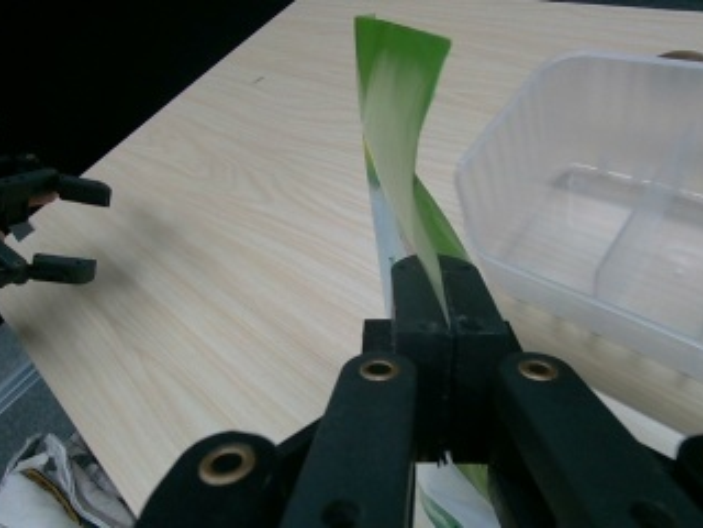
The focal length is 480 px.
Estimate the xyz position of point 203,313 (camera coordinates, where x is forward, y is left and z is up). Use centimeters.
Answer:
(40.3, 12.1, -4.1)

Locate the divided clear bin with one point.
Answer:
(693, 207)

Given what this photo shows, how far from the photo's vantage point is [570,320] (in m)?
0.278

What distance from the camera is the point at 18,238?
57.3 centimetres

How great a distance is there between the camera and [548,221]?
33.4 centimetres

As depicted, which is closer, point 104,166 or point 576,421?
point 576,421

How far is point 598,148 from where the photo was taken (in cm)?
32.7

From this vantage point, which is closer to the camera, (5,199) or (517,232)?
(517,232)

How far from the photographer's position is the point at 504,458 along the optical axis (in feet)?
0.239

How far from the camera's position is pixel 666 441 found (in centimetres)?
23.2

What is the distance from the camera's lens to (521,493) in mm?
67

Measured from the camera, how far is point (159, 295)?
435 mm

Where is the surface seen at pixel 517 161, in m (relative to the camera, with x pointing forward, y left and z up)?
(0.310, -0.111, 0.068)

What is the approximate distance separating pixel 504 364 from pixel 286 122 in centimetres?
49.7

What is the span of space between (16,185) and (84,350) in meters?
0.144

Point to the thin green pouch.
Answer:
(400, 166)

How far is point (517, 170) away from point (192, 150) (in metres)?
0.389

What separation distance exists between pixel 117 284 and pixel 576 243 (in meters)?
0.402

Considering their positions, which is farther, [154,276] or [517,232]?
[154,276]
